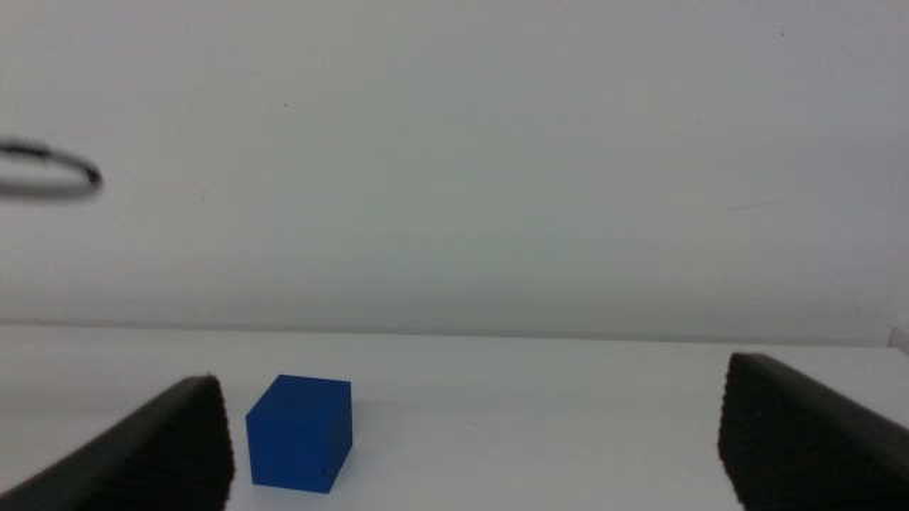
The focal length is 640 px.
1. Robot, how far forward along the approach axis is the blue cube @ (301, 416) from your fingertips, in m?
0.243 m
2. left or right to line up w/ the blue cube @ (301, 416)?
Left
